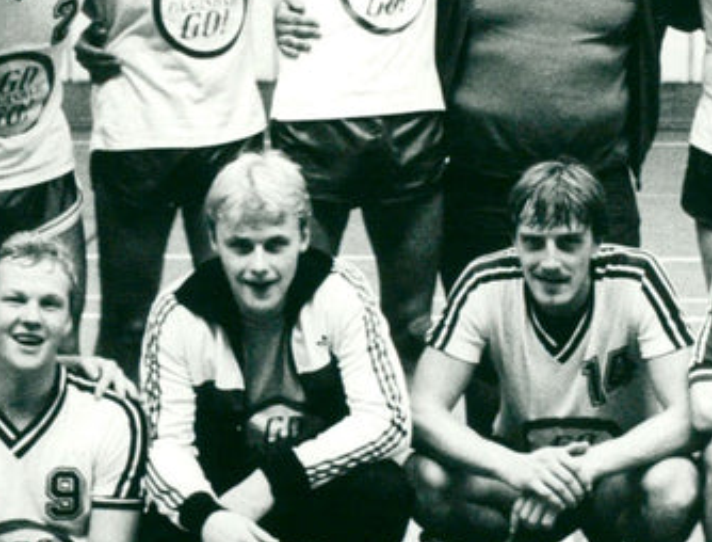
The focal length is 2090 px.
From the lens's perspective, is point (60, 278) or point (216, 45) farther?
point (216, 45)

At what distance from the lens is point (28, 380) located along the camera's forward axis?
3.88m

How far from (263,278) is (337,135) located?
0.74 metres

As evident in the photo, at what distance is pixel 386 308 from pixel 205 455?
85 centimetres

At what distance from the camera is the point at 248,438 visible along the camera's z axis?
163 inches

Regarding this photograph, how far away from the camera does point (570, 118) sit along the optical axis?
4585 mm

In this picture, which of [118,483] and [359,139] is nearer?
[118,483]

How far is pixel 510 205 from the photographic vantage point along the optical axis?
4293 mm

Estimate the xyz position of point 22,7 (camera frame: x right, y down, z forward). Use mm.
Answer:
(-697, -551, 4409)

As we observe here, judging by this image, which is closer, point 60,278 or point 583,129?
point 60,278

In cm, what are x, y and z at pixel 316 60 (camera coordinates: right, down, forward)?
(-9, -47, 473)

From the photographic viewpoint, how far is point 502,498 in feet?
13.7

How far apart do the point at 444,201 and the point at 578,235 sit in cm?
71

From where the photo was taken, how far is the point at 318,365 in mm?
4170

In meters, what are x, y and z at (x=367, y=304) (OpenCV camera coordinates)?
(0.02, 0.07, 4.16)

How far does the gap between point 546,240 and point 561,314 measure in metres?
0.22

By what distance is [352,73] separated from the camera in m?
4.69

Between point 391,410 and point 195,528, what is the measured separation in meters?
0.47

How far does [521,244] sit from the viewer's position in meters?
4.20

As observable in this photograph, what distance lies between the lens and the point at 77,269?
451 cm

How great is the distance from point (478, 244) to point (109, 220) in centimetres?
85
